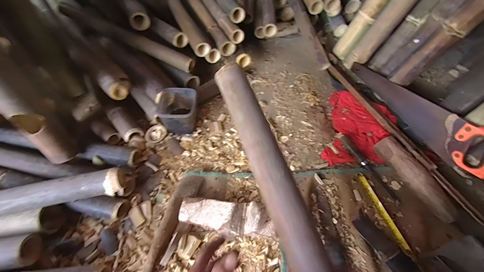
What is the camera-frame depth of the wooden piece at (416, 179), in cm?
62.3
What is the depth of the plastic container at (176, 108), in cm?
75.4
